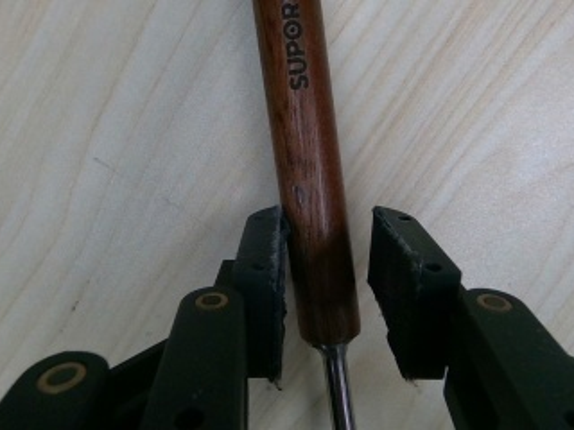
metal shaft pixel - (336, 386)
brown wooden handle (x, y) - (309, 160)
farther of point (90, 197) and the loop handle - Not in this picture.
